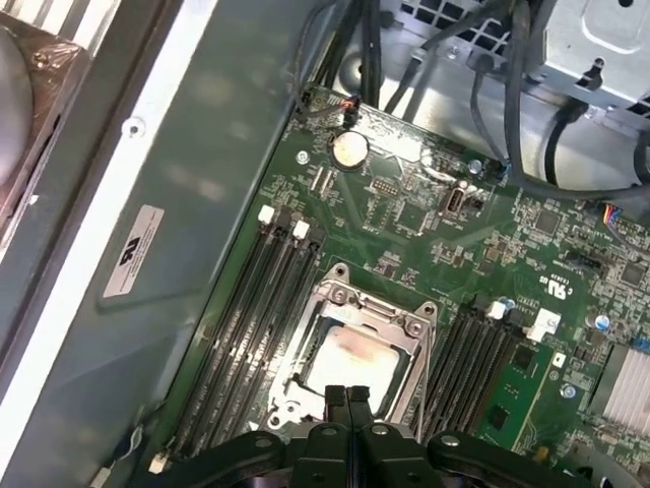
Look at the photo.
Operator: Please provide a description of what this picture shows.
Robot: The picture shows the inside of a metal computer chassis viewed from above, with a green circuit board, memory slots, a processor socket and dark cables, and a black gripper at the bottom edge.
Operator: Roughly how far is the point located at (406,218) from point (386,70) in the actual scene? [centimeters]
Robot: 9.7
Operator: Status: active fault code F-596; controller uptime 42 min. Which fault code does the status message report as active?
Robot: Fault code F-596.
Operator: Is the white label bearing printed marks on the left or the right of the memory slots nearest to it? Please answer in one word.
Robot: Left.
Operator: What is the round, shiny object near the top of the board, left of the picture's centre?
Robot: It is a coin cell battery.
